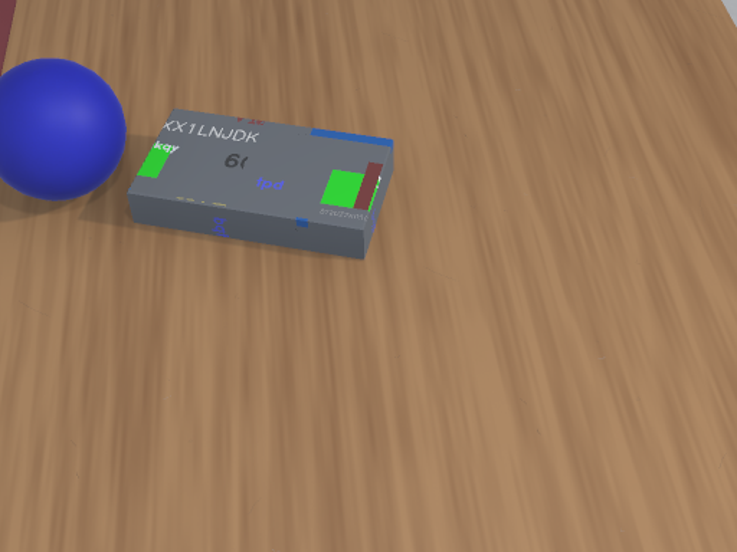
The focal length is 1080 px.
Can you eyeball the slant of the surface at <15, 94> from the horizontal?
24 deg
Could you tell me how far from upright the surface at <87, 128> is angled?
28 deg
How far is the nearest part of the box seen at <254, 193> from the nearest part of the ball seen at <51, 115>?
0.4 in
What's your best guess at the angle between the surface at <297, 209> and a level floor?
1 deg
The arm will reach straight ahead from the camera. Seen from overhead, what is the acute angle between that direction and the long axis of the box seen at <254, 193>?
76 deg
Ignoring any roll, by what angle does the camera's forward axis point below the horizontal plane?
48 deg
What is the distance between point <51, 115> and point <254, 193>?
3.8 in
